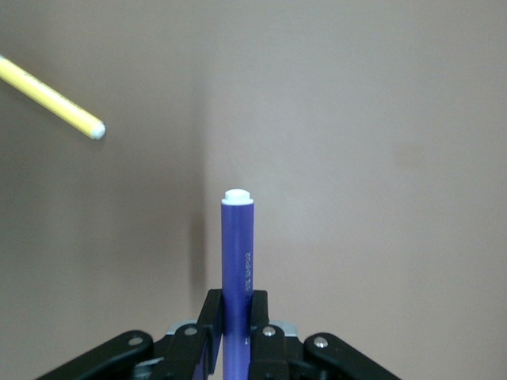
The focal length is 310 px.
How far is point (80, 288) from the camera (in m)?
0.287
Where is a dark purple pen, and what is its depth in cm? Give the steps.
Pixel: (236, 203)
Opposite edges: (222, 284), (252, 284)
Span in the image = 252 - 222 = 30 px
Physical span: about 1.4 cm
Depth = focal length * physical span / span in the image = 310 * 1.4 / 30 = 14.5 cm
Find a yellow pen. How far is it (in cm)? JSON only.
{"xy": [13, 74], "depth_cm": 25.5}
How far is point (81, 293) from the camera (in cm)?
28.8
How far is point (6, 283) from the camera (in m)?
0.282
